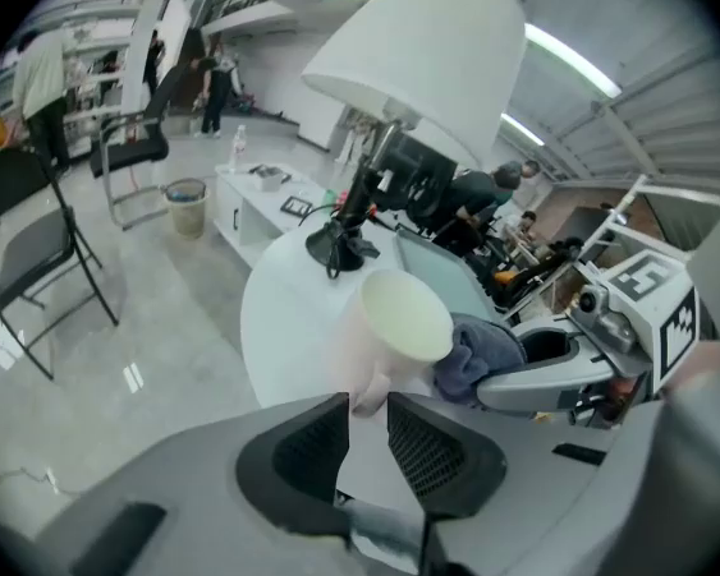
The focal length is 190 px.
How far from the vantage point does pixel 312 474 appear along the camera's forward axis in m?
0.066

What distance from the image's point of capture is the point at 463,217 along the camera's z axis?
5.064 ft

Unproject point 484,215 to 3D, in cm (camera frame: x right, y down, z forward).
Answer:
(111.9, -67.9, 153.0)

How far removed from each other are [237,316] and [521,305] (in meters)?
2.045

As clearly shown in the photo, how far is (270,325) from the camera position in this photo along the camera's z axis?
0.596ft

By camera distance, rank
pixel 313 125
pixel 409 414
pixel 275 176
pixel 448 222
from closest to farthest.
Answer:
pixel 409 414
pixel 275 176
pixel 448 222
pixel 313 125

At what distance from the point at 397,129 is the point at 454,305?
31.4 cm

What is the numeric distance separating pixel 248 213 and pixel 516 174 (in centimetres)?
194.0

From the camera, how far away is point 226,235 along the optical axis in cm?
97.9

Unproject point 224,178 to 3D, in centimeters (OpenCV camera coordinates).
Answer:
(-66.2, -54.5, 77.8)

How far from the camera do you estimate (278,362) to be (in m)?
0.160

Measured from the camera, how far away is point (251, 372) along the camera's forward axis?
14.3 centimetres

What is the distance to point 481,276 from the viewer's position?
4.767 feet

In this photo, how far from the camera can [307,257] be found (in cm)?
27.4

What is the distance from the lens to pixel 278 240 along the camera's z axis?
0.273m

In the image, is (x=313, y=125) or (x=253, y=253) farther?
(x=313, y=125)

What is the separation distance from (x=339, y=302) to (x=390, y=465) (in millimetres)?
184

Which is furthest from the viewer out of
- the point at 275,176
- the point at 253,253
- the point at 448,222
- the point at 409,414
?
the point at 448,222

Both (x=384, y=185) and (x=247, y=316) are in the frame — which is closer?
(x=247, y=316)

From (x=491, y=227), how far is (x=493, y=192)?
1186 mm

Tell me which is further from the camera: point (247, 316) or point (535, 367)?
point (247, 316)

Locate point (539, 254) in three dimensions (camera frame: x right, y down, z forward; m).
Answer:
(2.553, -0.517, 2.158)

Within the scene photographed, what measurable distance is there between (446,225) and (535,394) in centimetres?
188.6
